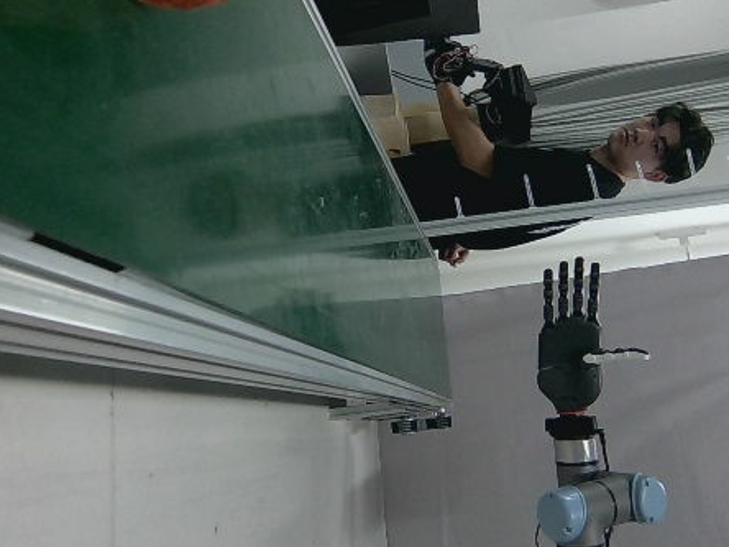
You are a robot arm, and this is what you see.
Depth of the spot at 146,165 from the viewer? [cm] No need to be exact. Maybe 26 centimetres.
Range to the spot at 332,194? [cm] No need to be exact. Around 57 centimetres.
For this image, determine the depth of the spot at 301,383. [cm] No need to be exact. 49 centimetres, roughly.
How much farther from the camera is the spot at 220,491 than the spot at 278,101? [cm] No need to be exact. It's 40 centimetres deeper.
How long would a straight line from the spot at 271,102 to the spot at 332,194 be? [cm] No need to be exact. Around 15 centimetres.
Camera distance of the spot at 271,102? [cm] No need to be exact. I'd estimate 42 centimetres.
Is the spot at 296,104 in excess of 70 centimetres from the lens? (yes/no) no
